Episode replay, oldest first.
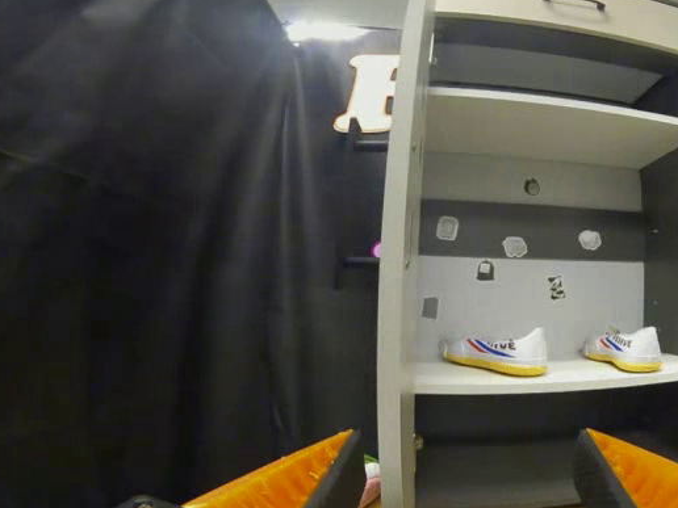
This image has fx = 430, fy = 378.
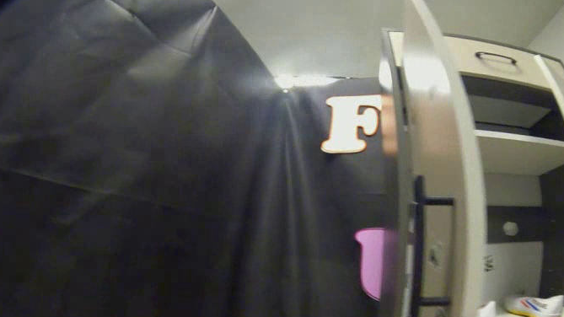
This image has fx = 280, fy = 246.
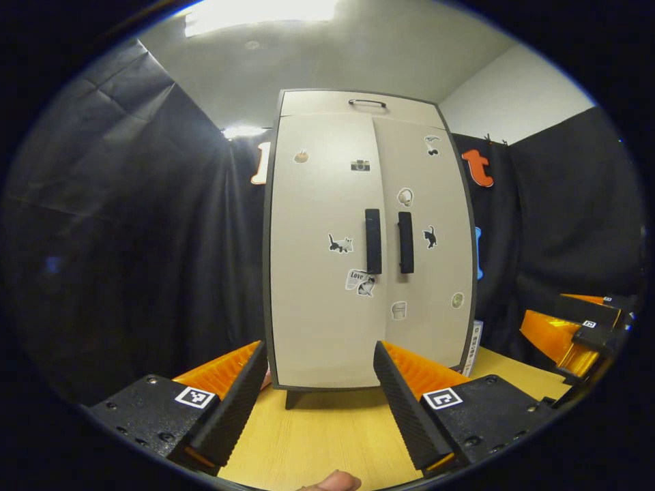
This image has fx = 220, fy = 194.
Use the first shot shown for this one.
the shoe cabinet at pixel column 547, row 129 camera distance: 627 mm.
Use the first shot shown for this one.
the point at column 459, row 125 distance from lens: 671 mm.
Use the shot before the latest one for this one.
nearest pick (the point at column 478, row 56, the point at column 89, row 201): The point at column 89, row 201.
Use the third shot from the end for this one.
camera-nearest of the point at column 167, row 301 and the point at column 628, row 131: The point at column 628, row 131.
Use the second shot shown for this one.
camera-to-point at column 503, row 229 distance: 543 mm.
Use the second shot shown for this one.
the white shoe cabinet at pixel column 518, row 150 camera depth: 460 mm.
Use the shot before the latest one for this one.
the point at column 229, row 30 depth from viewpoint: 841 mm.
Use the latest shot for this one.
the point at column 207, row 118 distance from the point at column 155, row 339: 1025 mm.
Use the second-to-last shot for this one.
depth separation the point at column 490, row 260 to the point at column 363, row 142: 580 mm.
